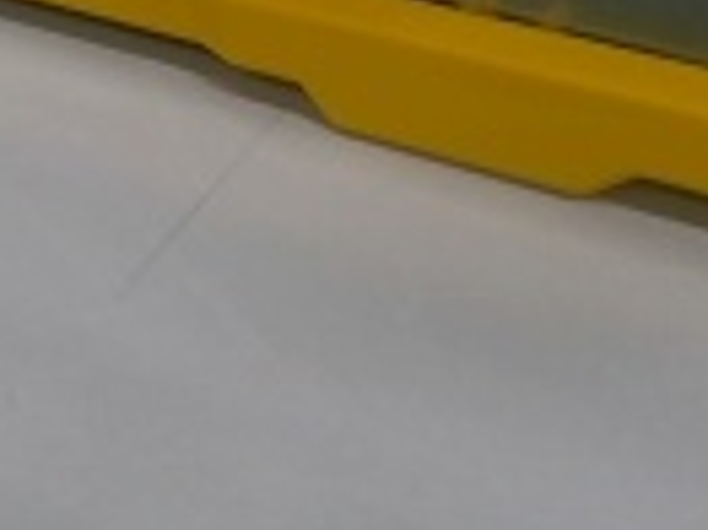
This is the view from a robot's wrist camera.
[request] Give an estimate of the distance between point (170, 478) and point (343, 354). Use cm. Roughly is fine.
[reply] around 4 cm
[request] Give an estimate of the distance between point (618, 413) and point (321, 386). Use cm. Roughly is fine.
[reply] around 5 cm
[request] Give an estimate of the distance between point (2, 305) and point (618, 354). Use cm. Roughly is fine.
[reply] around 10 cm
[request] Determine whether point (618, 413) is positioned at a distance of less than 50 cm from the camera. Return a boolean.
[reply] true
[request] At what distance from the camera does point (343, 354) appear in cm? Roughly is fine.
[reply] around 20 cm
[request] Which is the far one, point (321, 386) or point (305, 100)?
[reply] point (305, 100)
